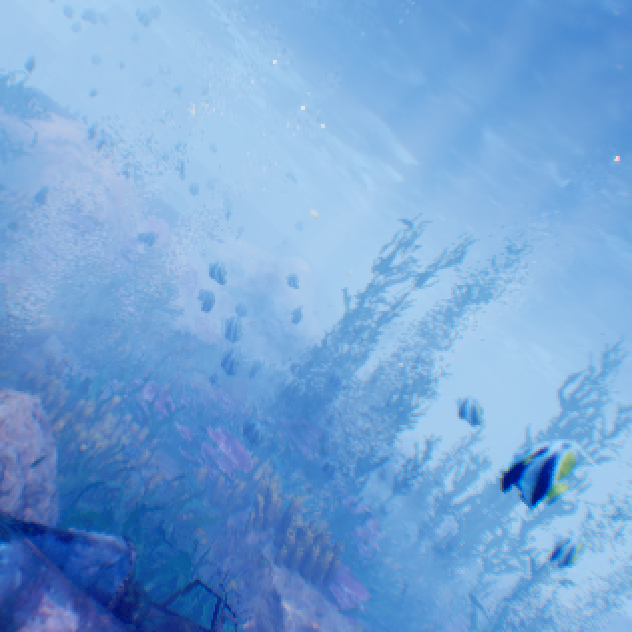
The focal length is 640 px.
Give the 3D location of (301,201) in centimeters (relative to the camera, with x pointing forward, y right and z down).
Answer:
(7851, -231, -1423)

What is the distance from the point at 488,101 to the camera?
21.0m

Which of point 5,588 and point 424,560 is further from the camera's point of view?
point 424,560

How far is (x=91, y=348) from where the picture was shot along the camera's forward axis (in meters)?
12.8

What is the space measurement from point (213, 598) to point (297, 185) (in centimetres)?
6329

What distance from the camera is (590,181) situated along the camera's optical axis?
20884 millimetres

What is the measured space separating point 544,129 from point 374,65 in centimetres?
792

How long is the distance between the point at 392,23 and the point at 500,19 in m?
5.22

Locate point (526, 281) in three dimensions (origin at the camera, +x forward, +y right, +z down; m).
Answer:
(35.97, 10.78, -1.96)

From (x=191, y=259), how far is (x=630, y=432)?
35890 millimetres

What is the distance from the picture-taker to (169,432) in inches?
500

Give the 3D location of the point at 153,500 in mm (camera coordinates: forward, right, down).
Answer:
(9306, -2446, 2683)

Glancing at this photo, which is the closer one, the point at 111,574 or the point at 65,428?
the point at 111,574

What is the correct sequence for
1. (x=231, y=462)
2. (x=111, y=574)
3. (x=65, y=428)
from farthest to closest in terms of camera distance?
1. (x=231, y=462)
2. (x=65, y=428)
3. (x=111, y=574)

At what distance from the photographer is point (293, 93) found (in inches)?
1468

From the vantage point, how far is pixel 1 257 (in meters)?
13.8

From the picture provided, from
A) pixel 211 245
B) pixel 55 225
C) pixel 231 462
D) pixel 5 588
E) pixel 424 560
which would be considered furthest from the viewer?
pixel 211 245

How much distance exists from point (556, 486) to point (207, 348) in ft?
65.0

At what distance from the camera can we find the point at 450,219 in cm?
3631

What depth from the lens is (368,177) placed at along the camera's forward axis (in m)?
41.9

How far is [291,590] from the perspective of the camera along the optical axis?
30.9 feet

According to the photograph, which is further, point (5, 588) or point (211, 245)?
point (211, 245)

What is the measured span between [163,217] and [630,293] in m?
18.9
